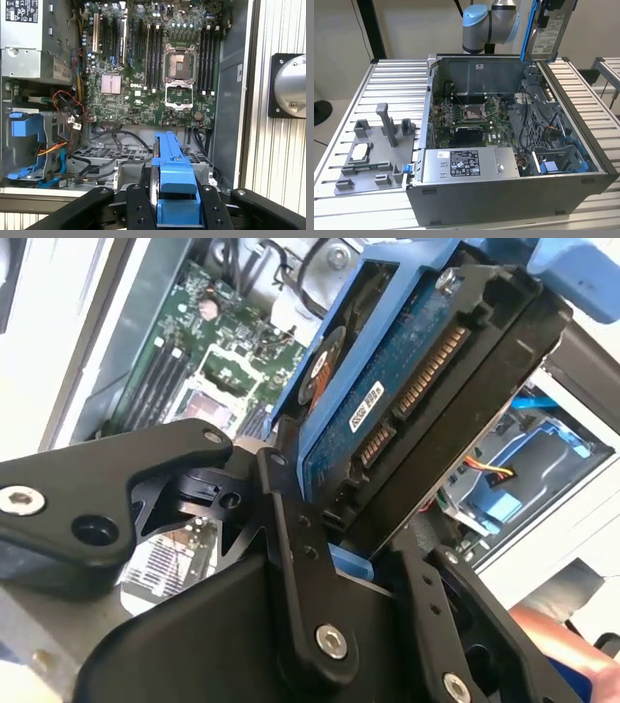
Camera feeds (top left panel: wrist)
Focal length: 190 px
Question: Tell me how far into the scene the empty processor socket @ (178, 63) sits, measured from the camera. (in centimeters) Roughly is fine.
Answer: 45 centimeters from the camera.

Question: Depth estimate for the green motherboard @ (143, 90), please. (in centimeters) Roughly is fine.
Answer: Roughly 45 centimeters from the viewpoint.

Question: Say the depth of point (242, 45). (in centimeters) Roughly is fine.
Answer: I'd estimate 32 centimeters.

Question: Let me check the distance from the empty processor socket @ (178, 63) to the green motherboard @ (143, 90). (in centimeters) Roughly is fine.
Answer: About 11 centimeters, straight-line.

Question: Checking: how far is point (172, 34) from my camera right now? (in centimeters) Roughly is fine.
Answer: Roughly 44 centimeters.

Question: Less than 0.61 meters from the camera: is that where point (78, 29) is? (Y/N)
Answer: Y

